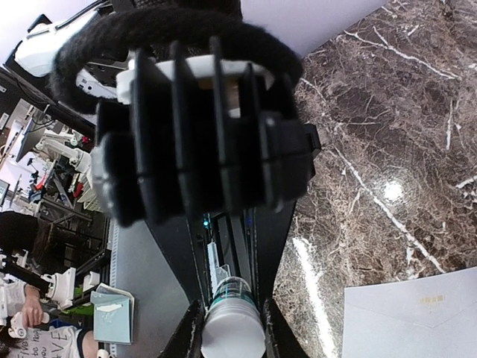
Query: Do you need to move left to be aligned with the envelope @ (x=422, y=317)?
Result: no
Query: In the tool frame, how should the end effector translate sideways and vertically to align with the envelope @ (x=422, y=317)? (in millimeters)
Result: Shift 211 mm right and 135 mm down.
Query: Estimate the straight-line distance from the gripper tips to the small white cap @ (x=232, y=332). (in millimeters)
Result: 14 mm from the fingertips.
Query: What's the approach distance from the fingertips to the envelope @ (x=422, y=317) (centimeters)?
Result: Around 5.2 cm forward.
